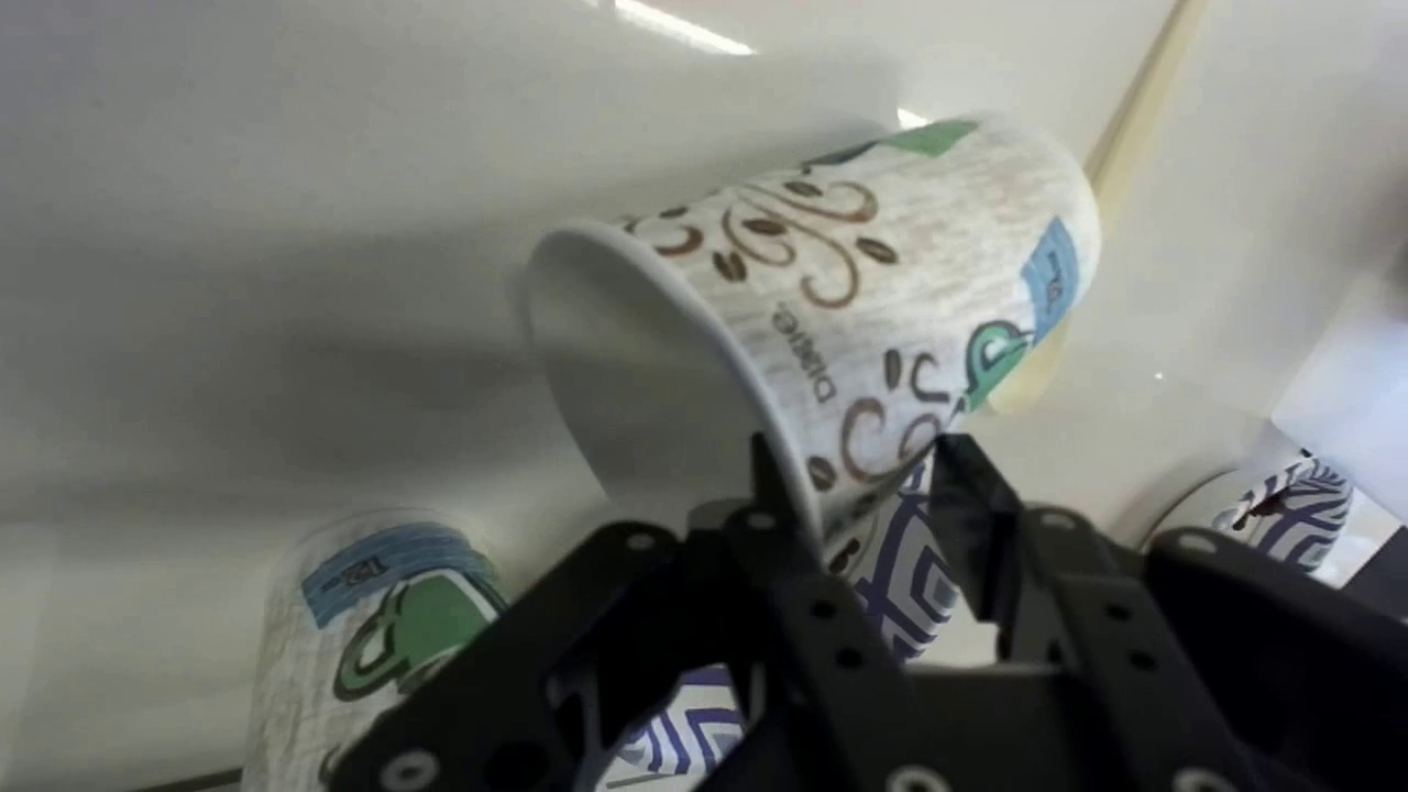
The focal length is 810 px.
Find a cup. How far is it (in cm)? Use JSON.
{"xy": [814, 309], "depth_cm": 13.5}
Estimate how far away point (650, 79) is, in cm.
18.1
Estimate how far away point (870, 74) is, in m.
0.204
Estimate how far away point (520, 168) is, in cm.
18.0
